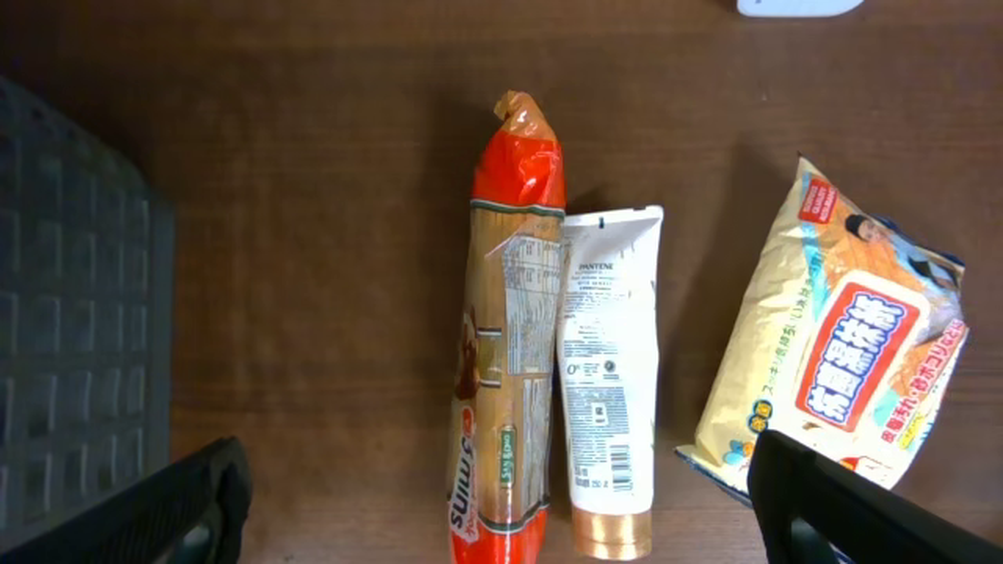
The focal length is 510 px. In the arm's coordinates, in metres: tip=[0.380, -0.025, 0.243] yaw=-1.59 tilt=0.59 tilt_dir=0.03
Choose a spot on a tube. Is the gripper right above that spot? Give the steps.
Tube: pixel (607, 339)
Spot straight below the gripper: (511, 391)
Offset right in the image ≈ 0.059 m
Offset up in the image ≈ 0.030 m
Image right, in the arm's axes = (cos(yaw), sin(yaw)) = (cos(-1.59), sin(-1.59)) = (-0.019, -1.000)
Image up, in the arm's axes = (-sin(yaw), cos(yaw)) = (1.000, -0.019)
Move = offset right × image right + offset up × image up = 0.059 × (-0.019, -1.000) + 0.030 × (1.000, -0.019) = (0.029, -0.060) m
New position = tip + move = (0.380, -0.025) + (0.029, -0.060) = (0.409, -0.085) m
Distance to move = √(0.029² + (-0.060)²) = 0.067 m
Lined up (within 0.02 m)? 0.067 ≥ 0.02, so no
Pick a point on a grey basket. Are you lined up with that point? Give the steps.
Grey basket: pixel (85, 220)
Spot straight below the gripper: (511, 391)
Offset right in the image ≈ -0.228 m
Offset up in the image ≈ 0.089 m
Image right, in the arm's axes = (cos(yaw), sin(yaw)) = (cos(-1.59), sin(-1.59)) = (-0.019, -1.000)
Image up, in the arm's axes = (-sin(yaw), cos(yaw)) = (1.000, -0.019)
Move = offset right × image right + offset up × image up = -0.228 × (-0.019, -1.000) + 0.089 × (1.000, -0.019) = (0.093, 0.226) m
New position = tip + move = (0.380, -0.025) + (0.093, 0.226) = (0.473, 0.201) m
Distance to move = √(0.093² + 0.226²) = 0.244 m
Lined up (within 0.02 m)? 0.244 ≥ 0.02, so no
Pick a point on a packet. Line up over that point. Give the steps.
Packet: pixel (851, 329)
Spot straight below the gripper: (511, 391)
Offset right in the image ≈ 0.205 m
Offset up in the image ≈ 0.037 m
Image right, in the arm's axes = (cos(yaw), sin(yaw)) = (cos(-1.59), sin(-1.59)) = (-0.019, -1.000)
Image up, in the arm's axes = (-sin(yaw), cos(yaw)) = (1.000, -0.019)
Move = offset right × image right + offset up × image up = 0.205 × (-0.019, -1.000) + 0.037 × (1.000, -0.019) = (0.033, -0.206) m
New position = tip + move = (0.380, -0.025) + (0.033, -0.206) = (0.413, -0.231) m
Distance to move = √(0.033² + (-0.206)²) = 0.209 m
Lined up before moving (within 0.02 m)? 0.209 ≥ 0.02, so no
